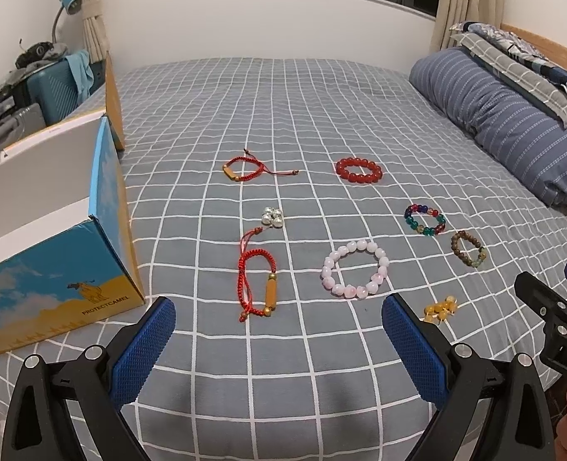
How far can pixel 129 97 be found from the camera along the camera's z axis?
0.752 meters

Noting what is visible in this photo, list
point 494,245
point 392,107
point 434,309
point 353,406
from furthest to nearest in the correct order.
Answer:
1. point 392,107
2. point 494,245
3. point 434,309
4. point 353,406

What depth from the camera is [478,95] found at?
0.565 m

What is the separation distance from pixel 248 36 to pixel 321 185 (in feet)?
3.319

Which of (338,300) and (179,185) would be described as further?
(179,185)

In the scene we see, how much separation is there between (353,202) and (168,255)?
239 millimetres

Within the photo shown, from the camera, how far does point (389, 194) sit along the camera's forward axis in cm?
36.0

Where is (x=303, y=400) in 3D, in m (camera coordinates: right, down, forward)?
(0.016, 0.129, 0.164)

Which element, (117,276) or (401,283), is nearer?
(117,276)

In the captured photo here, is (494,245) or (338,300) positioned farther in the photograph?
(494,245)

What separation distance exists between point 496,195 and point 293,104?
571 millimetres

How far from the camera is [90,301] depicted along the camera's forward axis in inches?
6.81

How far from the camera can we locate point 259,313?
22.0 cm

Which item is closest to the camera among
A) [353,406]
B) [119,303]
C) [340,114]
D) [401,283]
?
[353,406]

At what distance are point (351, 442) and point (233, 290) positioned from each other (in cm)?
17.3

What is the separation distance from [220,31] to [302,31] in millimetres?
373

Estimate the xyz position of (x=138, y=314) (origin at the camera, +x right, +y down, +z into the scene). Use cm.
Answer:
(-13.6, 8.0, 20.6)

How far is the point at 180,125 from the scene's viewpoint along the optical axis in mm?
542

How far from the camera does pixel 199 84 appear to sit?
31.27 inches

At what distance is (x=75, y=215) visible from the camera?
28.8 centimetres

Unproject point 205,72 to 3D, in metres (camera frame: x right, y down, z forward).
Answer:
(-0.311, -0.637, 0.859)

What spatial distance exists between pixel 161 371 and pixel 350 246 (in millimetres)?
224

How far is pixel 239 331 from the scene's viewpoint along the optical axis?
0.207m
